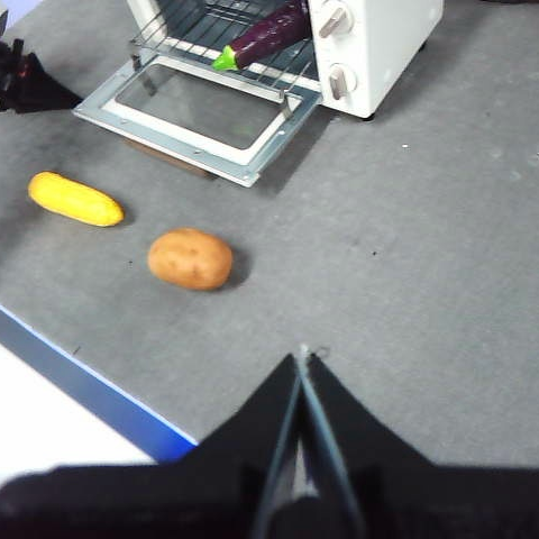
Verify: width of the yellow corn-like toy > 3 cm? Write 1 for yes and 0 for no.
1
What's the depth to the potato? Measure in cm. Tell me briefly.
50.9 cm.
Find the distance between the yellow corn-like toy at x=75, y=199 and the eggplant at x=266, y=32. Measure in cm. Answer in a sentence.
The distance is about 29.4 cm.
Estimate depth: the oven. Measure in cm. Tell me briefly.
56.0 cm or so.
